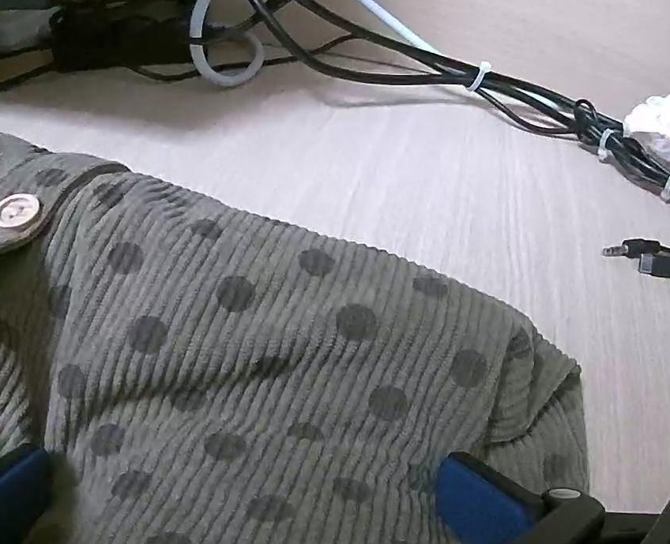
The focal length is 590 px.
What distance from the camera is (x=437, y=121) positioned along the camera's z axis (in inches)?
13.32

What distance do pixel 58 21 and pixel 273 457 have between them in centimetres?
37.0

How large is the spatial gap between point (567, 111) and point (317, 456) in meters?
0.30

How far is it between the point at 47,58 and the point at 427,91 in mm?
268

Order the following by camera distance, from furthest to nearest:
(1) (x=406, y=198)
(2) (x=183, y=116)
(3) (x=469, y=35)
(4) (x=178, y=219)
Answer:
1. (3) (x=469, y=35)
2. (2) (x=183, y=116)
3. (1) (x=406, y=198)
4. (4) (x=178, y=219)

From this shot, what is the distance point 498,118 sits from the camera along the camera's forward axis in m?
0.35

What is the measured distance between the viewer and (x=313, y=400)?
13.3cm

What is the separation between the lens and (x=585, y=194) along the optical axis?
0.978 ft

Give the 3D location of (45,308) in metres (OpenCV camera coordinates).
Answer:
(-0.073, 0.009, 0.137)

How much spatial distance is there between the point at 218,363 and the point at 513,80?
296mm

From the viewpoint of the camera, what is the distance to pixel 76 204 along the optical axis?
0.15 meters

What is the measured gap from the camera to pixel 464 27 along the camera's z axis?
0.36 metres

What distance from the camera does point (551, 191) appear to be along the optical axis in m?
0.29

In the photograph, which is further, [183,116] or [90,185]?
[183,116]

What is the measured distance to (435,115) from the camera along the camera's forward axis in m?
0.34

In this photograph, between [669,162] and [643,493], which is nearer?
[643,493]

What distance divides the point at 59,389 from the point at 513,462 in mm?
112

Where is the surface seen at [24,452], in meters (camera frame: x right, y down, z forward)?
(-0.067, 0.039, 0.110)

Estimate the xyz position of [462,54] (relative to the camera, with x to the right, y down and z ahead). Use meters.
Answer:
(0.090, -0.147, 0.376)

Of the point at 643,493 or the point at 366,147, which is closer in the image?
the point at 643,493

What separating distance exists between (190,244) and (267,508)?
0.227ft

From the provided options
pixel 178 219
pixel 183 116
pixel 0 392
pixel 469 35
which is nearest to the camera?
pixel 0 392

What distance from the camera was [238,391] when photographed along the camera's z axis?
133 mm
